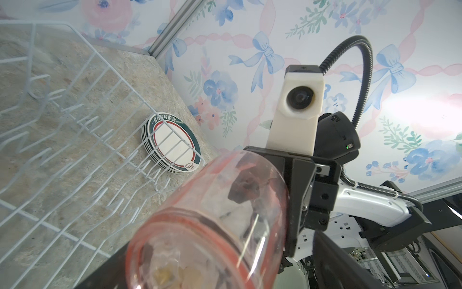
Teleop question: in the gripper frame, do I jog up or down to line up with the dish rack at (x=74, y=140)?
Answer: You'd move down.
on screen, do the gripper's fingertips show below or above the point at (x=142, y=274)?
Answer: The gripper's fingertips appear above the point at (x=142, y=274) in the picture.
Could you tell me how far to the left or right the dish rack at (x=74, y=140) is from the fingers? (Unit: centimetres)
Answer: That's 26.9 centimetres to the left.
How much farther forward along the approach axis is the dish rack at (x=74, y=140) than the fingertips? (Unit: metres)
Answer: The dish rack at (x=74, y=140): 0.206 metres.
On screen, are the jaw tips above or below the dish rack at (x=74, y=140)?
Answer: In the picture, the jaw tips are below the dish rack at (x=74, y=140).
